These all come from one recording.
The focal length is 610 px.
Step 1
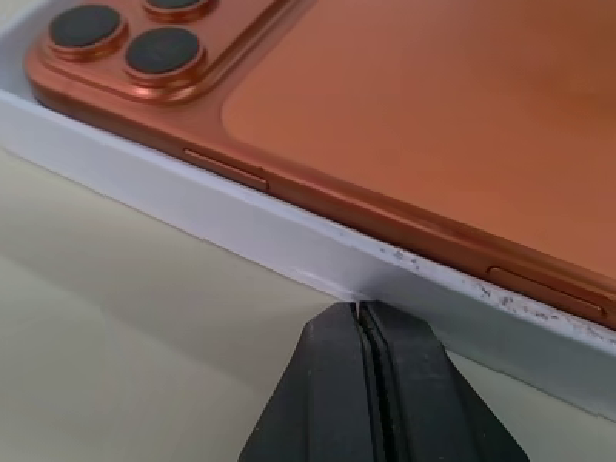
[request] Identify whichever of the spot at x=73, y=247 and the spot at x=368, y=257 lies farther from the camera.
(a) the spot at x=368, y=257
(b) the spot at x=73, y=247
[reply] b
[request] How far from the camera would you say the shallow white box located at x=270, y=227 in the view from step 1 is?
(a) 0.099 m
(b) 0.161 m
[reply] a
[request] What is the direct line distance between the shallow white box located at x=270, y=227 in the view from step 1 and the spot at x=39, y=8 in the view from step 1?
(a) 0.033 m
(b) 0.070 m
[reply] b
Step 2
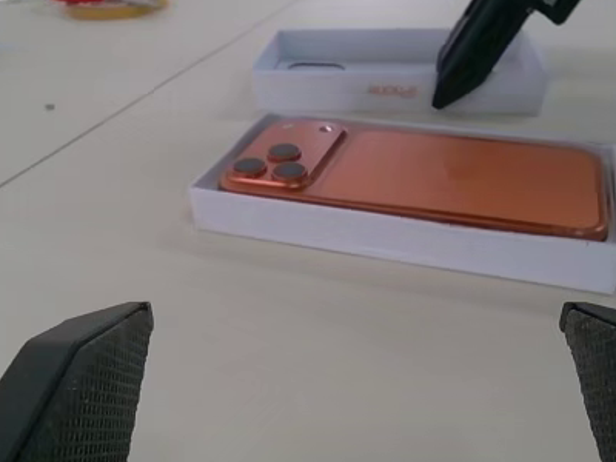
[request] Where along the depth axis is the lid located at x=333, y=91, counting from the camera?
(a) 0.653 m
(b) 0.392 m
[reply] b
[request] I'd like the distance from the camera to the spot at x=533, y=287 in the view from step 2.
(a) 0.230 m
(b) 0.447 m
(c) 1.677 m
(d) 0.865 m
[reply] a
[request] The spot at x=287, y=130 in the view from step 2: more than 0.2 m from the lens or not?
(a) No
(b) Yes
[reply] b
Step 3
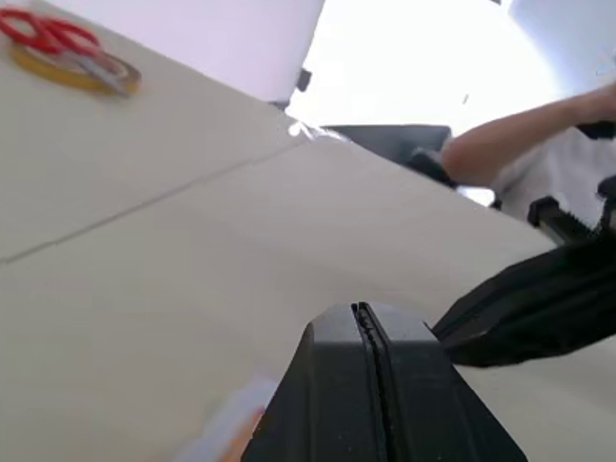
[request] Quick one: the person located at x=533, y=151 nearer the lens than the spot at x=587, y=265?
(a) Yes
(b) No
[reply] b
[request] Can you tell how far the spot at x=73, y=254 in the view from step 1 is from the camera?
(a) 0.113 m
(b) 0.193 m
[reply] a
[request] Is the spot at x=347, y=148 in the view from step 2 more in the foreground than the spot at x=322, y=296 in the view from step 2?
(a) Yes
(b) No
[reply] b
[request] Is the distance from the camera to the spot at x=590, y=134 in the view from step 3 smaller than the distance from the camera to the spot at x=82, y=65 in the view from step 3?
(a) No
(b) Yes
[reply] a
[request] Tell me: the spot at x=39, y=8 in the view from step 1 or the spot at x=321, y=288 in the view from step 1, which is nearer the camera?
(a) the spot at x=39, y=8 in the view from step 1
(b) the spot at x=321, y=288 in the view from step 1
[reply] b
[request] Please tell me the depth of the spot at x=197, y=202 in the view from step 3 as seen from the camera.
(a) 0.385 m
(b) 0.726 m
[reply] a
